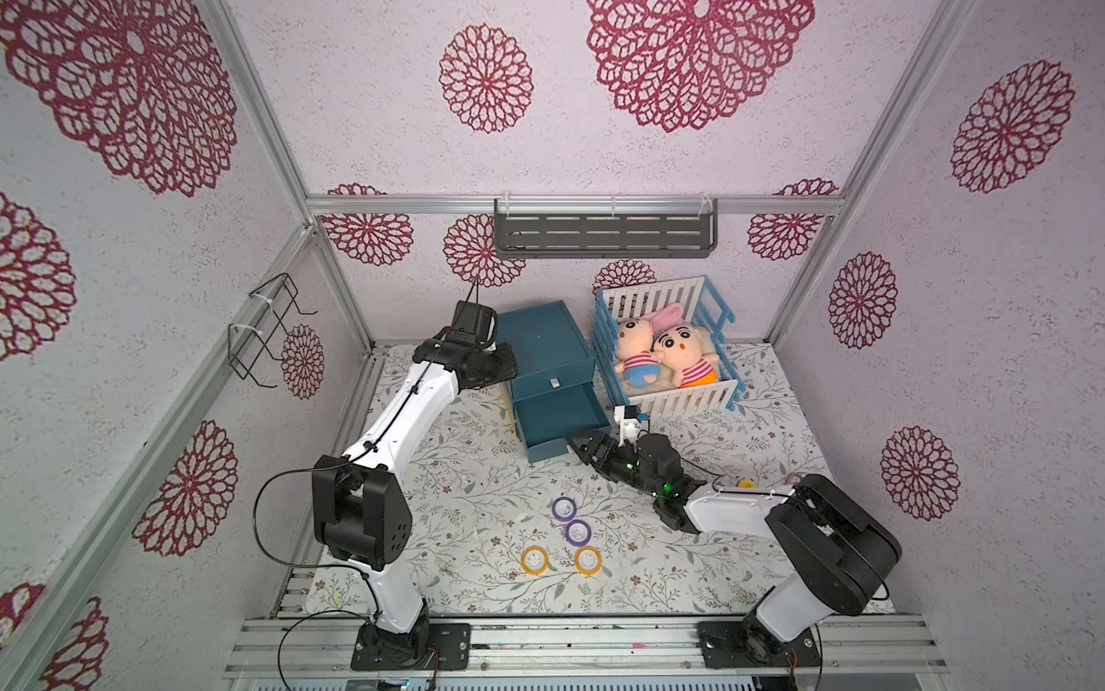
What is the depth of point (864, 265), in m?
0.93
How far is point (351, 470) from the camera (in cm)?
49.0
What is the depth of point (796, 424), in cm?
107.5
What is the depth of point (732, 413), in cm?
108.4
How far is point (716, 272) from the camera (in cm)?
112.0
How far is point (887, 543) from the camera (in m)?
0.47
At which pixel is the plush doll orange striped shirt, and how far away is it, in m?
(680, 348), 1.026 m
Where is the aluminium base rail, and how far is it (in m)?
(645, 645), 0.769 m
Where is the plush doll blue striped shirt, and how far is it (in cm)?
(643, 371), 103.4 cm
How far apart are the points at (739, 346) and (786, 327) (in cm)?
13.6
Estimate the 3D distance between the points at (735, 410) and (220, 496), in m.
1.10
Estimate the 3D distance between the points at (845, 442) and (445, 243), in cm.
105.3
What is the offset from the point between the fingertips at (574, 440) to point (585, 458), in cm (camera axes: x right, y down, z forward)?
1.5, 1.9, -9.2
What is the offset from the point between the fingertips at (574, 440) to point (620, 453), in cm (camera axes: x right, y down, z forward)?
8.0, 1.2, -8.1
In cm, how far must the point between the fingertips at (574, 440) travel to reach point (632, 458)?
13.8
